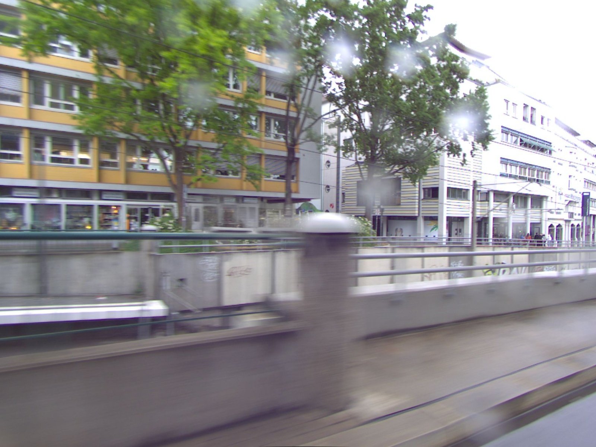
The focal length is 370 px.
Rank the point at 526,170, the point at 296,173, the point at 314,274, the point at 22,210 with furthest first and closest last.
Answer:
the point at 526,170, the point at 296,173, the point at 22,210, the point at 314,274

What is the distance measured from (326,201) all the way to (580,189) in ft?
156

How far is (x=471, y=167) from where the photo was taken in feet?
132

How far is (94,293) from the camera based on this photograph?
1138cm

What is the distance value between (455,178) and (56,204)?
35.3 meters

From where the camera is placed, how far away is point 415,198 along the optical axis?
127ft

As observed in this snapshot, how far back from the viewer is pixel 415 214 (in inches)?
1600

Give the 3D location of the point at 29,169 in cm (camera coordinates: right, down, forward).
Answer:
(-1634, -317, 2280)

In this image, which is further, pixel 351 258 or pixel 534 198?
pixel 534 198

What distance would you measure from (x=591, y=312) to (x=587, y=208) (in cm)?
8010

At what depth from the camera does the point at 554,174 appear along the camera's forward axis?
172 ft

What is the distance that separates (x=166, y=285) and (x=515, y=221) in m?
48.6

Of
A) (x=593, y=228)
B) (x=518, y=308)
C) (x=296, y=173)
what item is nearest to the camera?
(x=518, y=308)

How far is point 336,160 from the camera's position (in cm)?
4988

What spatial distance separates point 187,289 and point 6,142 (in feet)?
80.1

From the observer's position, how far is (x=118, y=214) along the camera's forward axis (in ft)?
84.4

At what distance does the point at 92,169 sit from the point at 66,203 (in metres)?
2.66

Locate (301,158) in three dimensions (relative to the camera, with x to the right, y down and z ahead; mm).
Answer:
(313, -5443, 32001)

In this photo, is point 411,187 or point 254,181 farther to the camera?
point 411,187

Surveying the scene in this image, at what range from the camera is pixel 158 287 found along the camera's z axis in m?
11.4

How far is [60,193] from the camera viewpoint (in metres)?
24.2

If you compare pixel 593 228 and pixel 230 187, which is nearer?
pixel 230 187

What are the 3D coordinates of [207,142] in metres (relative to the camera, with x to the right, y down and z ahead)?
(-6.80, -5.85, 27.84)
